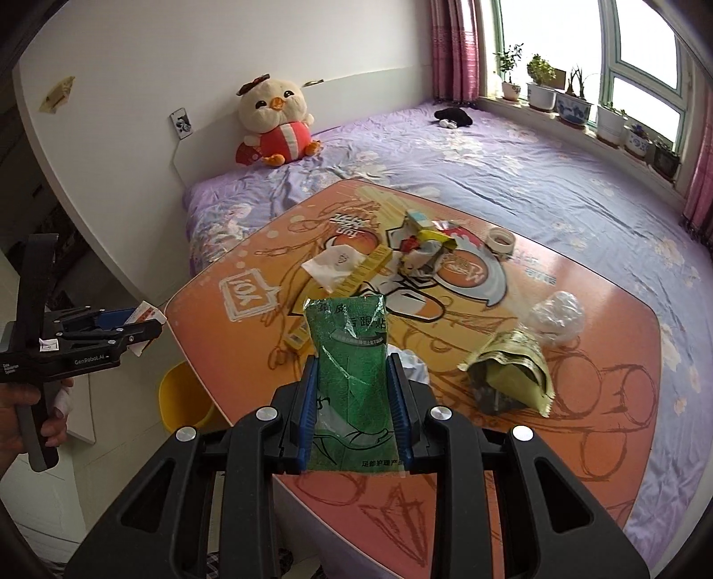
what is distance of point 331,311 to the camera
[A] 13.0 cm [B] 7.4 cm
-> A
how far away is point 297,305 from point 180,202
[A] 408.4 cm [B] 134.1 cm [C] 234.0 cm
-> B
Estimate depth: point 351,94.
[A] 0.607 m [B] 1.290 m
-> B
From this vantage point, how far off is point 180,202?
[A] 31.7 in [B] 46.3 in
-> B
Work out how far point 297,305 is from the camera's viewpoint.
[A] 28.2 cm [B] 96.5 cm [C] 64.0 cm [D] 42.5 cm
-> A
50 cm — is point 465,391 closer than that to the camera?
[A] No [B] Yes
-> B
